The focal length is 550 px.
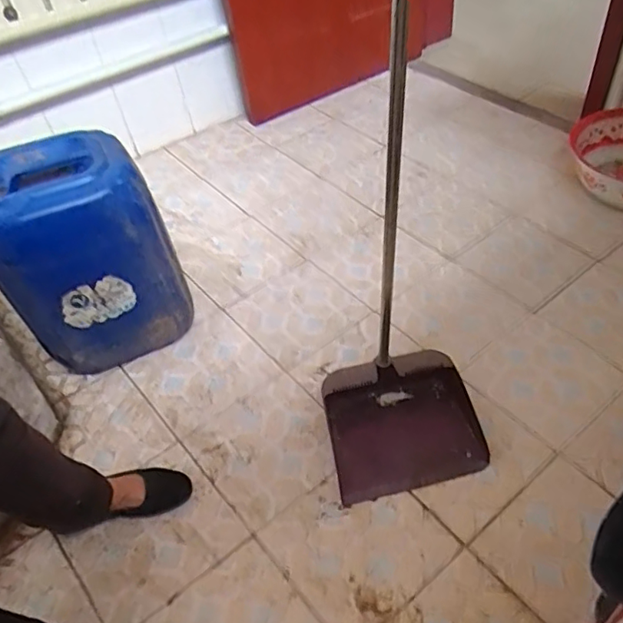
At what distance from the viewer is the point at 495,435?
0.984 metres

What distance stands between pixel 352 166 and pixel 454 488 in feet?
3.399

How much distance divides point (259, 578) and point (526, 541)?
43.8 centimetres

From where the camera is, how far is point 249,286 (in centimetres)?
132.9

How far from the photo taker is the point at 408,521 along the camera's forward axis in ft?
2.935

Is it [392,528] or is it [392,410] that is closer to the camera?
[392,528]

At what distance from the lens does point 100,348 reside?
1.115 metres

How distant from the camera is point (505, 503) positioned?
898 millimetres

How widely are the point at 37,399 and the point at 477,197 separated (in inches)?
45.33

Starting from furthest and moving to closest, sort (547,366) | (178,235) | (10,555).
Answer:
(178,235)
(547,366)
(10,555)

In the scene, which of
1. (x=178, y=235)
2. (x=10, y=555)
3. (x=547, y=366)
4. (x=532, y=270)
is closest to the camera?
(x=10, y=555)

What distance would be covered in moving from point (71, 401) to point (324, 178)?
887 millimetres

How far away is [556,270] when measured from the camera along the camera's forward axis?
1247 mm

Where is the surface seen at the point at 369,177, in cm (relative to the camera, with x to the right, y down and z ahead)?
(17.2, -38.2, 158.9)

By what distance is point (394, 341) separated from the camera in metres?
1.179

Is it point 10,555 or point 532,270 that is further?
point 532,270

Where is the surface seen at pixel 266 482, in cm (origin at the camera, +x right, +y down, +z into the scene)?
(-7.7, 30.6, 97.1)

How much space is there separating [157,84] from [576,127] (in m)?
1.214

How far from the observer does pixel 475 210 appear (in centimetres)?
145.2

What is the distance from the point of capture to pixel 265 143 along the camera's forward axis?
5.833 ft

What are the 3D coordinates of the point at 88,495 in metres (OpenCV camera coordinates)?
(-0.342, 0.287, 0.870)

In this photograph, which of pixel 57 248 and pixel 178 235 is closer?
pixel 57 248

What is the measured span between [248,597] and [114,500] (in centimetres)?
26.9
